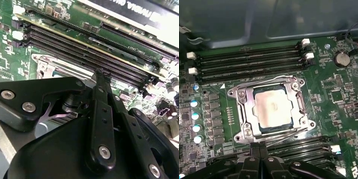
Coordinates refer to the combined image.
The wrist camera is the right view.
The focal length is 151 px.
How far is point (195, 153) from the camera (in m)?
0.171
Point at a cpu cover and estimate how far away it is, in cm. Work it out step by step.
Pixel: (295, 106)
Opposite edges: (239, 118), (304, 105)
Size in the image = √((304 − 239)² + (118 − 105)²) = 66 px
Real size ≈ 8.3 cm
Distance from the camera = focal length × real size ÷ size in the image = 151 × 8.3 ÷ 66 = 19.0 cm
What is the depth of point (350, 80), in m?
0.208
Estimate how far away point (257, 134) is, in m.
0.175
